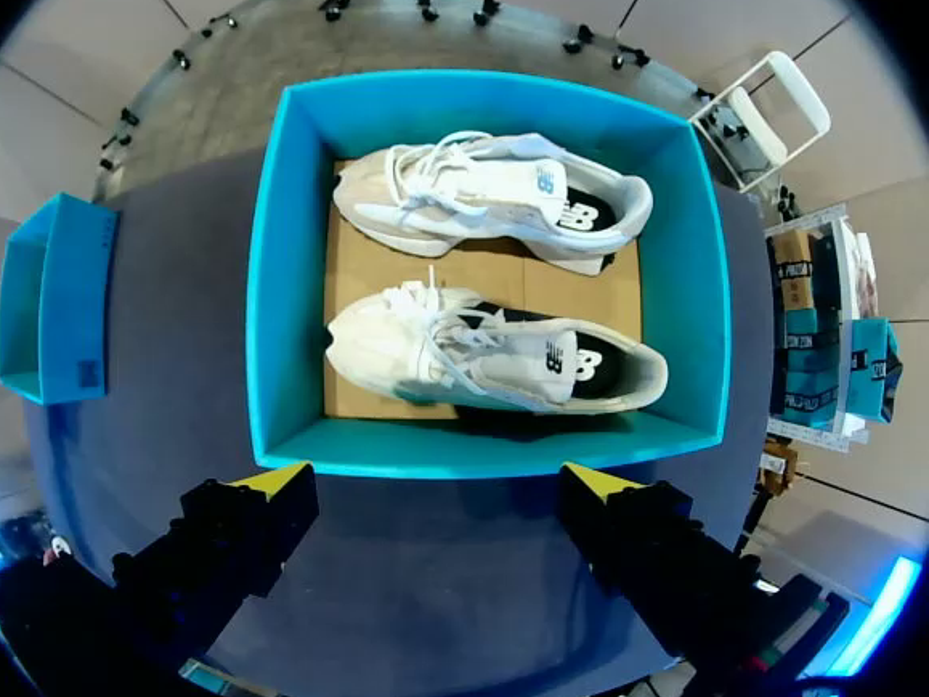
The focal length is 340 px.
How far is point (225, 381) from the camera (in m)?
0.342
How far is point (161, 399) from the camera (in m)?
0.342
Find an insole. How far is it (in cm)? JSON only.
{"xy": [584, 214], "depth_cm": 29.4}
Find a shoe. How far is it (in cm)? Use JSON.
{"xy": [421, 199], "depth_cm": 24.9}
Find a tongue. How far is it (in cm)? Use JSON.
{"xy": [535, 363], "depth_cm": 23.4}
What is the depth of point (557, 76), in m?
1.124
